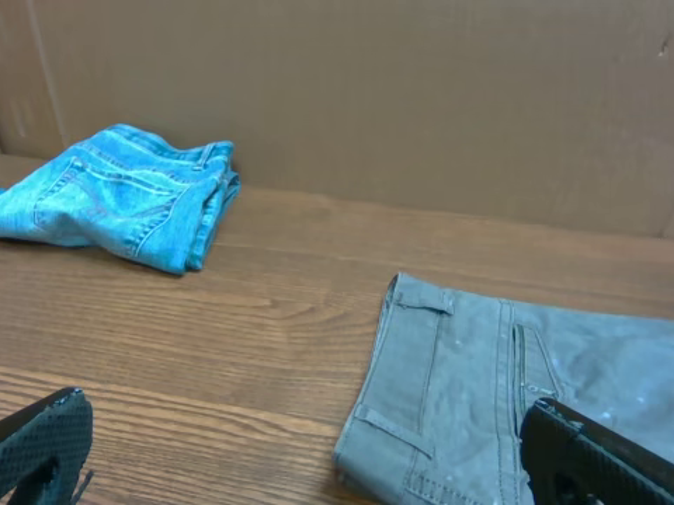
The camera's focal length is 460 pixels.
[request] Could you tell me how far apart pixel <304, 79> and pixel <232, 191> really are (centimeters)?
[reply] 16.2cm
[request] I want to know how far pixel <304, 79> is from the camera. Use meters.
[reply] 0.540m
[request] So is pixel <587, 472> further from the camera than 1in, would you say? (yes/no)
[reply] yes
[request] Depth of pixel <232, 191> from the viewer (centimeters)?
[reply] 57.4cm
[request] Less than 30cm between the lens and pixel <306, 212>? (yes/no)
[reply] no
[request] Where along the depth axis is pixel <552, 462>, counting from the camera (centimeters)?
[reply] 8.7cm
